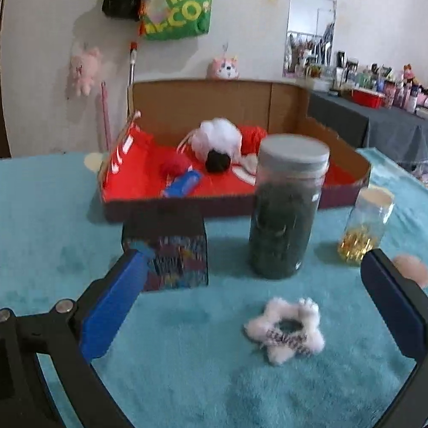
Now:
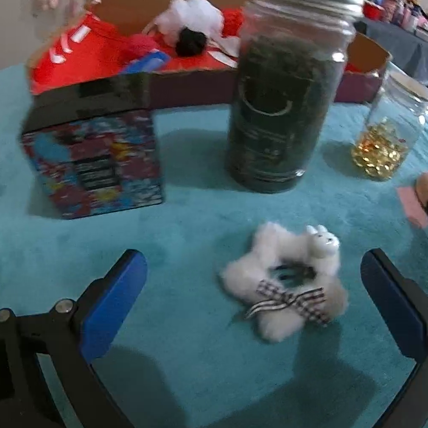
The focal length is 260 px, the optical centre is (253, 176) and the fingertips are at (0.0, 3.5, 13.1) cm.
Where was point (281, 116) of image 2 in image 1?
[280, 234]
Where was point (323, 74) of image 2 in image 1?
[306, 208]
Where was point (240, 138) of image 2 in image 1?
[256, 245]
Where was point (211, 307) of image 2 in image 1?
[238, 345]
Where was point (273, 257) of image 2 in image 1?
[276, 316]
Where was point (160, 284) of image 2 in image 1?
[205, 333]
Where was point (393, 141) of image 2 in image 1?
[363, 239]
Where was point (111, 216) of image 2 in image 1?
[173, 291]
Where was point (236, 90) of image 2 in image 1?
[253, 213]
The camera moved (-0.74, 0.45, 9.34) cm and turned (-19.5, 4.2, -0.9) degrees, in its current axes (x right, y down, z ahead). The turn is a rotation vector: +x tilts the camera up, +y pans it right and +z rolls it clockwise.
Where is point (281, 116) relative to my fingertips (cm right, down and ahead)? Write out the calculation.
Same point in image 1: (280, 234)
Lens distortion: too large to triangulate
Depth by eye: about 12.6 cm
Right of the camera = (x - centre x) * depth / focal length = (281 - 253) * 12.6 / 260 = 1.4 cm
Down from the camera = (y - centre y) * depth / focal length = (116 - 176) * 12.6 / 260 = -2.9 cm
Offset = (right, down, depth) - fingertips = (1.4, -2.9, 12.6) - (0.0, 3.5, 13.1) = (1.4, -6.4, -0.5) cm
Would closing now pinch that exact spot? no
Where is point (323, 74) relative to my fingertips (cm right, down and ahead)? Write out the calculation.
Same point in image 1: (306, 208)
Lens distortion: too large to triangulate
Depth by eye: about 11.3 cm
Right of the camera: about 3.3 cm
Down from the camera: about -4.8 cm
Offset = (right, down, depth) - fingertips = (3.3, -4.8, 11.3) - (0.0, 3.5, 13.1) = (3.3, -8.3, -1.8) cm
Would closing now pinch that exact spot? no
